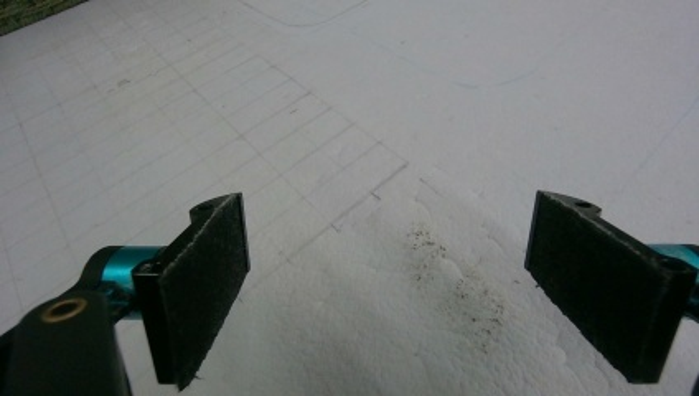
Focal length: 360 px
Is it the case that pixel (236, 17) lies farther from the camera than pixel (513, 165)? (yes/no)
Yes.
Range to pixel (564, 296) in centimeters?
8.1 centimetres.
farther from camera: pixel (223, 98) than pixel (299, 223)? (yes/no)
Yes.
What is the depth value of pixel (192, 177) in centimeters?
18.1 centimetres.
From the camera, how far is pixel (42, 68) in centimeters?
25.9 centimetres.
